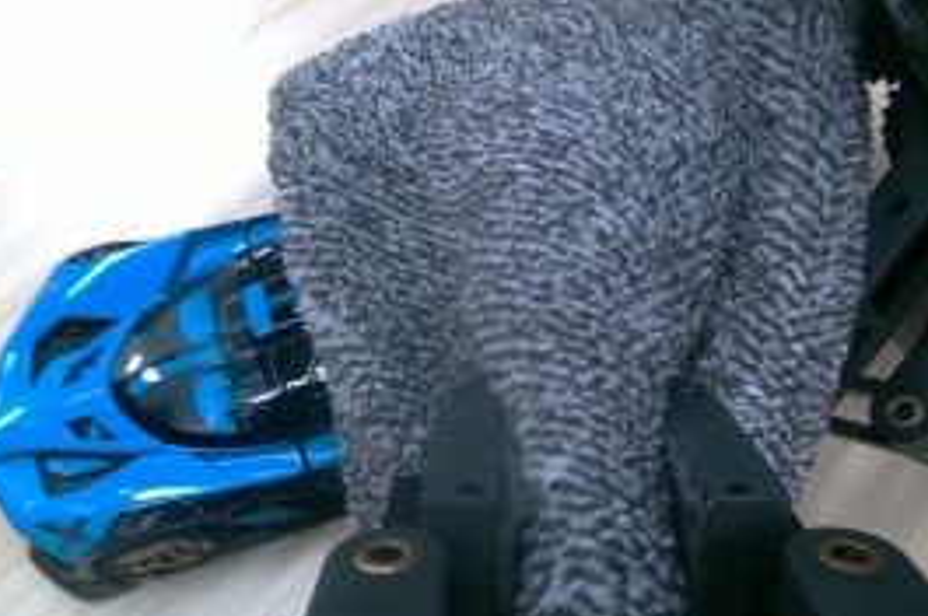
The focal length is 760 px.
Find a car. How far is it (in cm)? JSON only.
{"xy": [155, 439], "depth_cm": 14.2}
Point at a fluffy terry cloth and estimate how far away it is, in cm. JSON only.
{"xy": [572, 152], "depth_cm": 9.5}
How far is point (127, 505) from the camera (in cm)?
13.6
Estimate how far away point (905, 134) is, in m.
0.122
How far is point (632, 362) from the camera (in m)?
0.088
